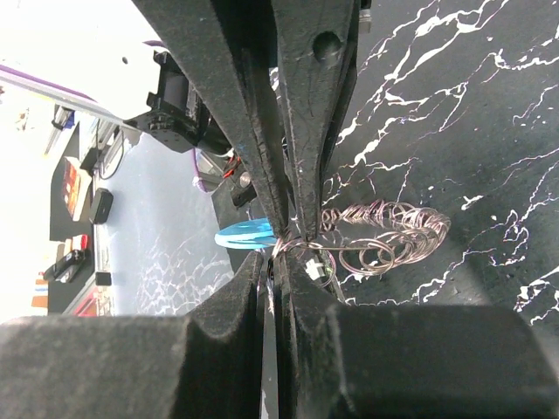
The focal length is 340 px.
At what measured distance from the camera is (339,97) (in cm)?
11.0

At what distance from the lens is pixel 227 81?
3.98 inches

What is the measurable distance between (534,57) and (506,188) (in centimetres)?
9.3

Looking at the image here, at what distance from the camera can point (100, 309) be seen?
69.8 centimetres

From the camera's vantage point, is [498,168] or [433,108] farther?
[433,108]

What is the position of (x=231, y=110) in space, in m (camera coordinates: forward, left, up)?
(0.108, 0.015, 0.032)

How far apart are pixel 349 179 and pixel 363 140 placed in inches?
1.50

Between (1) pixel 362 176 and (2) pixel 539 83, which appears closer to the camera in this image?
(2) pixel 539 83

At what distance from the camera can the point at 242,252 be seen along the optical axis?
421 millimetres

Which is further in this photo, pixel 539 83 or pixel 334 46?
pixel 539 83

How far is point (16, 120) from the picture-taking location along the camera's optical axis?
3.780 feet

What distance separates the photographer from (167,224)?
0.575 m

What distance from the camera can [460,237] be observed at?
0.813ft

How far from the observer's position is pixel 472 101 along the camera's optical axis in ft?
0.846

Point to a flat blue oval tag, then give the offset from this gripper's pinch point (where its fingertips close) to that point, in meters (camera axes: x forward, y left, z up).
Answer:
(250, 234), offset (0.021, 0.007, 0.006)

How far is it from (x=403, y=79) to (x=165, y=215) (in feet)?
1.423

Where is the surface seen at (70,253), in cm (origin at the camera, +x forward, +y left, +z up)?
(86.1, 53.0, -10.3)

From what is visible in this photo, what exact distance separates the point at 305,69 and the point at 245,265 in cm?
6.7
